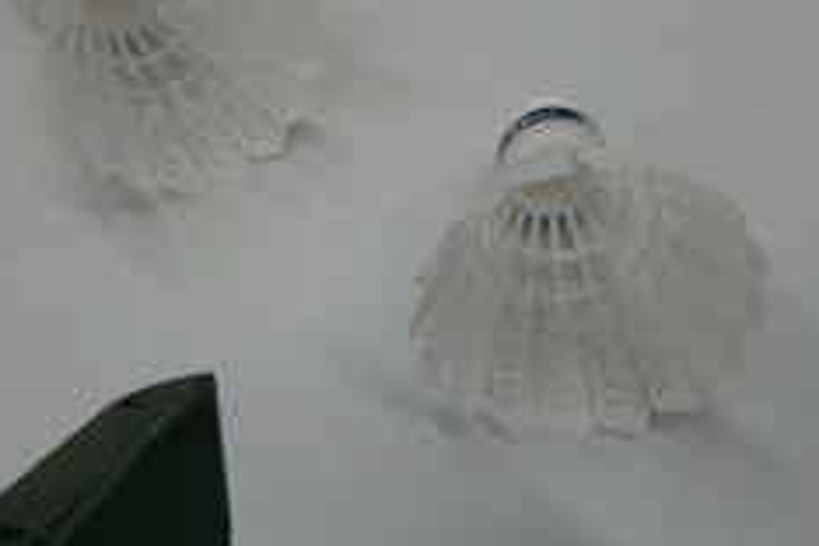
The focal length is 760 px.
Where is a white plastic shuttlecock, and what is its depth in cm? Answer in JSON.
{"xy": [229, 71], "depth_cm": 21.1}
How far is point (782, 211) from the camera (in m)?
0.195
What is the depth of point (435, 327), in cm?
17.0
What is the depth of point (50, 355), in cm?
16.5
